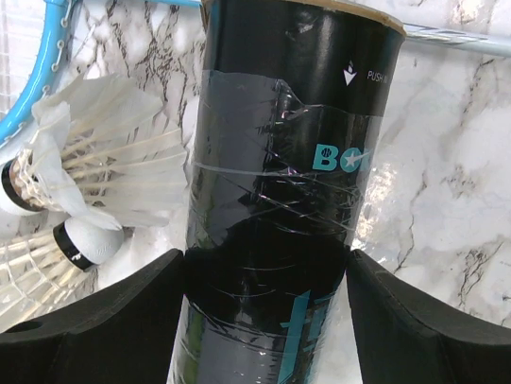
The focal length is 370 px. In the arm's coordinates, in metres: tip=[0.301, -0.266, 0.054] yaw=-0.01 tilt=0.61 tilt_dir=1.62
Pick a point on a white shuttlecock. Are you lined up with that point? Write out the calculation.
White shuttlecock: pixel (102, 161)
Going straight down, the gripper lands at: (266, 259)
Offset right in the image ~ -0.082 m
Offset up in the image ~ 0.035 m
Image right, in the arm's axes = (cos(yaw), sin(yaw)) = (cos(-0.01), sin(-0.01)) = (1.000, -0.010)
Image up, in the arm's axes = (-sin(yaw), cos(yaw)) = (0.010, 1.000)
Move = offset right * image right + offset up * image up = -0.082 * (1.000, -0.010) + 0.035 * (0.010, 1.000) = (-0.082, 0.036) m
New position = tip + move = (0.301, -0.266) + (-0.082, 0.036) = (0.219, -0.230) m
Length of the move = sqrt((-0.082)**2 + 0.036**2) = 0.090 m
Lined up (within 0.02 m)? 0.090 >= 0.02, so no
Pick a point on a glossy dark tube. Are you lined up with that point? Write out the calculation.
Glossy dark tube: pixel (289, 127)
Going straight down, the gripper lands at: (266, 259)
Offset right in the image ~ 0.010 m
Offset up in the image ~ 0.053 m
Image right, in the arm's axes = (cos(yaw), sin(yaw)) = (cos(-0.01), sin(-0.01)) = (1.000, -0.010)
Image up, in the arm's axes = (-sin(yaw), cos(yaw)) = (0.010, 1.000)
Move = offset right * image right + offset up * image up = 0.010 * (1.000, -0.010) + 0.053 * (0.010, 1.000) = (0.011, 0.053) m
New position = tip + move = (0.301, -0.266) + (0.011, 0.053) = (0.312, -0.213) m
Length of the move = sqrt(0.011**2 + 0.053**2) = 0.054 m
Lined up (within 0.02 m)? 0.054 >= 0.02, so no
